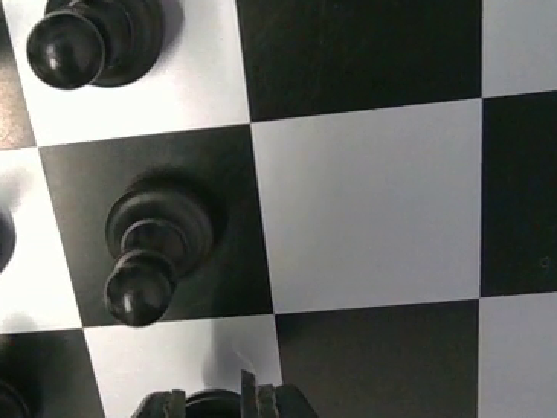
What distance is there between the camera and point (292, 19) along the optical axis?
3.41 inches

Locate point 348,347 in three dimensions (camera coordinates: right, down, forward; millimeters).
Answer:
(11, 22, 107)

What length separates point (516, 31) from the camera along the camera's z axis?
88 mm

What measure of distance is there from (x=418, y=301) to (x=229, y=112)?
0.137ft

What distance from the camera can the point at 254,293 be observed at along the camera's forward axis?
10.3 cm

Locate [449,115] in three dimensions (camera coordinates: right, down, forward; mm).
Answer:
(23, -13, 92)

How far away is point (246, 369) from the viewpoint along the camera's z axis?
4.30 inches

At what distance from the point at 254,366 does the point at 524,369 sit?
0.043 meters

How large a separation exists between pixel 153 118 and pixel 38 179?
2.0 cm

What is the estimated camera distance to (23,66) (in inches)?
3.48

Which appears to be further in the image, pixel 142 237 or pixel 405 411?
pixel 405 411

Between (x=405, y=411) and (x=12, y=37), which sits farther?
(x=405, y=411)

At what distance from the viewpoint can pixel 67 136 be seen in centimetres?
9.3

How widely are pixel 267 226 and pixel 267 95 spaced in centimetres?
2.0

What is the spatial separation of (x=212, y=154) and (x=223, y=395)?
0.122 ft

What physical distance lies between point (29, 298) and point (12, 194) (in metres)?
0.018

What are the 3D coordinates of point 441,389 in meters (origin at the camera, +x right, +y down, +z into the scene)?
(0.026, 0.030, 0.111)

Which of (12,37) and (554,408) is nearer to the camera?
(12,37)

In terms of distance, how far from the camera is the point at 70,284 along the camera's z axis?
10.2 cm

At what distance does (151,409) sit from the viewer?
83mm

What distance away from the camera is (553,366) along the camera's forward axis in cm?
10.9
